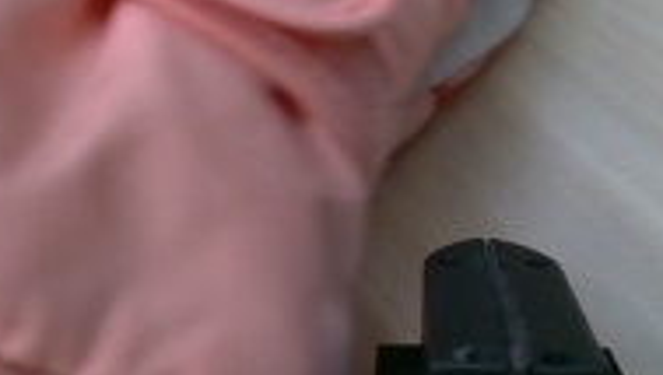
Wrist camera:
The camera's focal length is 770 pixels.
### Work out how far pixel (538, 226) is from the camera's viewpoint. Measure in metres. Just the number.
0.148

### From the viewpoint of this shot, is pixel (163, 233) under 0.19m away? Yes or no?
yes

